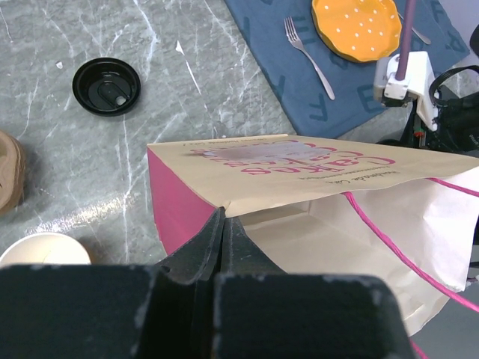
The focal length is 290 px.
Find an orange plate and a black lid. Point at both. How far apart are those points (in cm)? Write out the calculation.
Orange plate: pixel (360, 29), depth ≈ 56.7 cm
Black lid: pixel (107, 86), depth ≈ 42.4 cm
Gap in the image plane ≈ 45.7 cm
Depth gap = 56.7 - 42.4 = 14.3 cm
Distance = √(gap in the image plane² + depth gap²) = √(45.7² + 14.3²) = 47.9 cm
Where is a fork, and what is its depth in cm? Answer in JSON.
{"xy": [292, 34], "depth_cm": 52.6}
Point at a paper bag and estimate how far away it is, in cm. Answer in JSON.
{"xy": [281, 182], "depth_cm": 16.9}
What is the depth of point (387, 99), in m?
0.289
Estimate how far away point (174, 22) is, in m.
0.476
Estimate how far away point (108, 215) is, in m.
0.400
